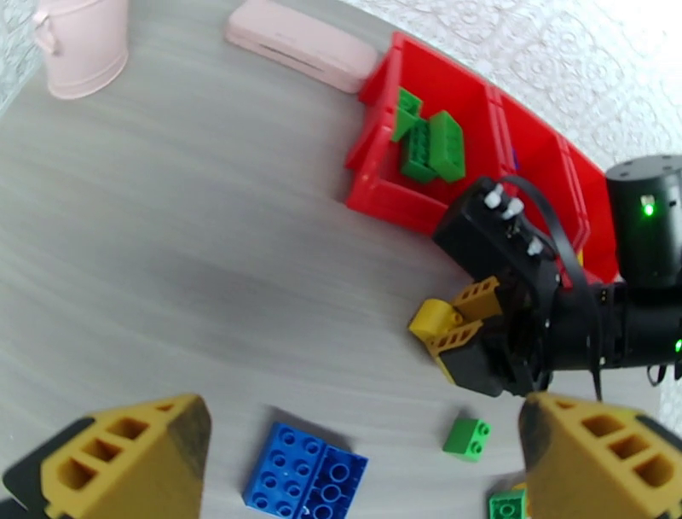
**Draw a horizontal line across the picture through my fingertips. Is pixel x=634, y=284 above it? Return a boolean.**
true

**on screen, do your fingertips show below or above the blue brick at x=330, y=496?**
above

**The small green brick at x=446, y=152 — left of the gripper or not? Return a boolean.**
false

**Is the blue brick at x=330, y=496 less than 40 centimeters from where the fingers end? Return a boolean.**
true

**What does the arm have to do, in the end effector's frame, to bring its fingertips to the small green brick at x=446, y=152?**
right 7.8 centimeters; up 2.2 centimeters; forward 24.8 centimeters

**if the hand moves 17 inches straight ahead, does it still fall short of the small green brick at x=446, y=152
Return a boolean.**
false

